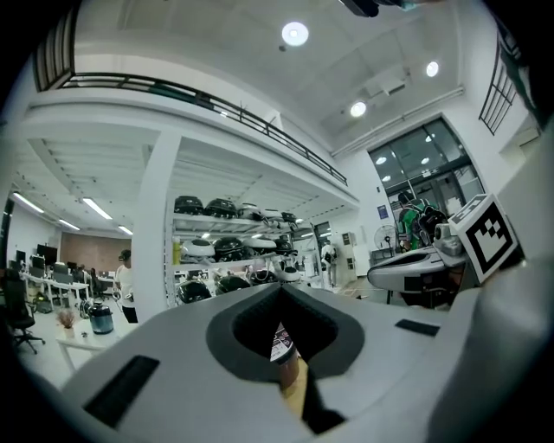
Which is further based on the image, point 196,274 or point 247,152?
point 196,274

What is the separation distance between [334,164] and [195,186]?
4.951 m

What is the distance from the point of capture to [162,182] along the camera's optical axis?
31.48 inches

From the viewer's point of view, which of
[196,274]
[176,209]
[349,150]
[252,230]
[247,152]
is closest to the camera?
[176,209]

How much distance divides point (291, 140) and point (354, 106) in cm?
264.3

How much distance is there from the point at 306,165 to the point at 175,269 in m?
2.341

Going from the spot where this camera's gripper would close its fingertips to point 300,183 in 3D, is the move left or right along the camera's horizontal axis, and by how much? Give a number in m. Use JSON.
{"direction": "right", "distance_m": 0.393}

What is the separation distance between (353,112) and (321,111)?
119.7 cm

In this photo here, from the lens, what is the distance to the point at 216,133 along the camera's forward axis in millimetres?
1244

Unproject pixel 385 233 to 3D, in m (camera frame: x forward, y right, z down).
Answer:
(3.460, 3.398, 0.430)

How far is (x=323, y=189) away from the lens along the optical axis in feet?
8.532

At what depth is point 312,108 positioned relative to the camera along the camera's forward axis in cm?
370.4

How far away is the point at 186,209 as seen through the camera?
96.3cm

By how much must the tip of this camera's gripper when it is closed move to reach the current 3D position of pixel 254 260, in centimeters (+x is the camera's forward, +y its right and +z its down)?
(116.3, -25.3, 36.3)

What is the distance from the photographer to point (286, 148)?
191.2 cm

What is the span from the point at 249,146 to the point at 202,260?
141.2 cm

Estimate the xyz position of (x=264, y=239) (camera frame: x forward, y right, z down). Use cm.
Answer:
(144.7, -15.5, 22.0)

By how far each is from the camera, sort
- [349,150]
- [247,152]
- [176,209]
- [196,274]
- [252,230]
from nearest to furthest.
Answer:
[176,209], [247,152], [252,230], [196,274], [349,150]

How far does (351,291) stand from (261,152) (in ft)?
12.331

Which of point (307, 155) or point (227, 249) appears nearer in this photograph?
point (227, 249)

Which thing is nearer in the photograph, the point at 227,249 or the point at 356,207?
the point at 227,249

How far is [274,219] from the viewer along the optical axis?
158.4cm

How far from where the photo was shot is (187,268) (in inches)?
34.21

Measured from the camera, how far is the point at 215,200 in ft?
3.998

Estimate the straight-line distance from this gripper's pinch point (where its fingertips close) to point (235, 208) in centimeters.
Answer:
130.8

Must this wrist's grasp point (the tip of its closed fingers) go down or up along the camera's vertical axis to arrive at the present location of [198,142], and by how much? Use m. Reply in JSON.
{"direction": "up", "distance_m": 0.847}

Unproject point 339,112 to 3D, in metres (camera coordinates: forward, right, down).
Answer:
(3.832, 2.302, -4.016)
